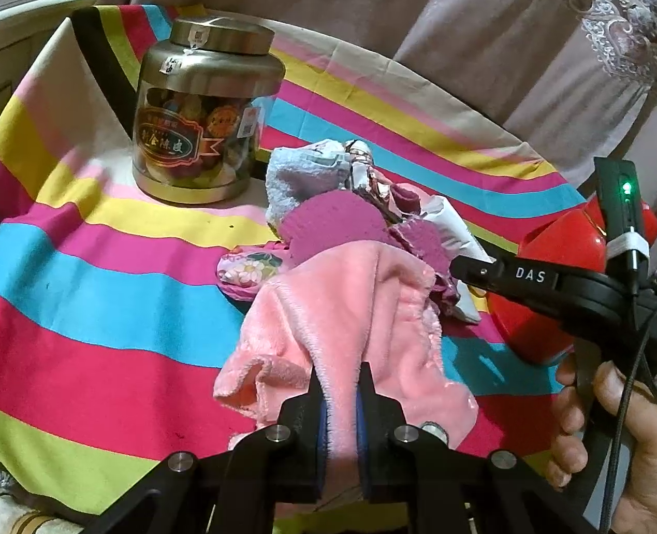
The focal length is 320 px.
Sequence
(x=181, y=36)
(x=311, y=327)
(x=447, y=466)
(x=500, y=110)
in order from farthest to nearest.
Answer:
(x=500, y=110) → (x=181, y=36) → (x=311, y=327) → (x=447, y=466)

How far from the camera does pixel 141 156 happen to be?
24.1 centimetres

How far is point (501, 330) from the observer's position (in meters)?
0.315

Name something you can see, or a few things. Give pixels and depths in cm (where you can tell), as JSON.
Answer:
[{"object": "grey-blue sock", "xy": [297, 177], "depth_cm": 25.6}, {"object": "metal-lidded jar", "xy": [204, 120], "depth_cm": 22.0}, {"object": "red tub", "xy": [561, 260]}, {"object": "pink fleece cloth", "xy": [344, 312], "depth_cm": 11.9}]

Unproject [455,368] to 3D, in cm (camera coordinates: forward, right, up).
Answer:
(25.7, 11.3, -8.9)

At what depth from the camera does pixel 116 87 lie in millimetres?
234

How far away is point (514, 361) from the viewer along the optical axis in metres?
0.296

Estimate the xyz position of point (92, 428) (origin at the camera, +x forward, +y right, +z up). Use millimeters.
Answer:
(121, -130, -85)

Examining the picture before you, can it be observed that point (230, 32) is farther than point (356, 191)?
No

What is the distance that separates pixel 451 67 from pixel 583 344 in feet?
1.788

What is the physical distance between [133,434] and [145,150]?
0.225 meters

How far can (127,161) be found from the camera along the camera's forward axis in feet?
0.887

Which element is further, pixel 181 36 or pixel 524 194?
pixel 524 194

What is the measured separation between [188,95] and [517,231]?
0.603 m

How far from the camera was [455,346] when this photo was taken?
27.6 centimetres

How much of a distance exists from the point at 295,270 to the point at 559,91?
69.4 cm

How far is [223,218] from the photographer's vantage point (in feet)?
0.905

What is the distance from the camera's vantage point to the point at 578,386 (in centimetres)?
12.5
